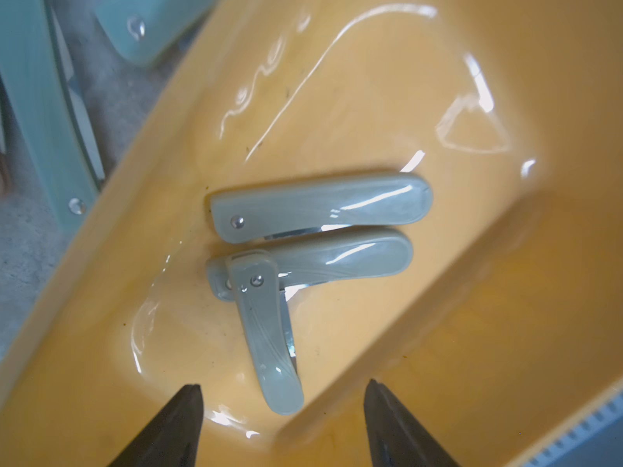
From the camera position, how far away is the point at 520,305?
126 millimetres

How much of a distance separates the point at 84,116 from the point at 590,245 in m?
0.203

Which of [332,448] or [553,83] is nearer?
[553,83]

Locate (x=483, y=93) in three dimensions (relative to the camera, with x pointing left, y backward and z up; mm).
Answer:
(-70, -118, 54)

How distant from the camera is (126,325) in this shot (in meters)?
0.114

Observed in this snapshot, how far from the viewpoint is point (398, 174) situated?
114 millimetres

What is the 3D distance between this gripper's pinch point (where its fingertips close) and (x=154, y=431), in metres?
0.044

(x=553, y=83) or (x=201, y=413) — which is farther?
(x=553, y=83)

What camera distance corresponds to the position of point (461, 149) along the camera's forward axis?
12.2 centimetres

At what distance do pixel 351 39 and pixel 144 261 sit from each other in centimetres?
12.1

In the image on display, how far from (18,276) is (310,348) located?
0.143m

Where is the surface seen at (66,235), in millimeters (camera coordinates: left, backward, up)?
(108, -104, -1)

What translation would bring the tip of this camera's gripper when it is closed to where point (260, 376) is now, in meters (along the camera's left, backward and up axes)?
(0.017, -0.034, -0.013)

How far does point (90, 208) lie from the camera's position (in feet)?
0.321

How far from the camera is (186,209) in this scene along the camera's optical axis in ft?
0.360

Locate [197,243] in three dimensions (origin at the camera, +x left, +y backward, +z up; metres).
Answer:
(0.052, -0.113, -0.004)

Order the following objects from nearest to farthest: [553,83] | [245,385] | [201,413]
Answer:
1. [201,413]
2. [553,83]
3. [245,385]

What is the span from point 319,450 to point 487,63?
0.192 metres

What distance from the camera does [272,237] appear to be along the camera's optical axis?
4.38 inches

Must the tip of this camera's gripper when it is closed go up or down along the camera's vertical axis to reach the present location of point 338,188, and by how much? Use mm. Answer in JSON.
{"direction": "up", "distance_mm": 71}

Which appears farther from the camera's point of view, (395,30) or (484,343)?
(484,343)

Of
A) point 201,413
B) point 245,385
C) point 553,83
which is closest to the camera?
point 201,413

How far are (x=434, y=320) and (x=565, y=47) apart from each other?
0.371 ft

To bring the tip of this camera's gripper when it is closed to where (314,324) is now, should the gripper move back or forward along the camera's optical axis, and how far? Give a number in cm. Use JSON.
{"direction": "forward", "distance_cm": 4.5}

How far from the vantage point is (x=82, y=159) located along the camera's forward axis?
9.1 cm

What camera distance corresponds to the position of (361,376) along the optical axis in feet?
0.491
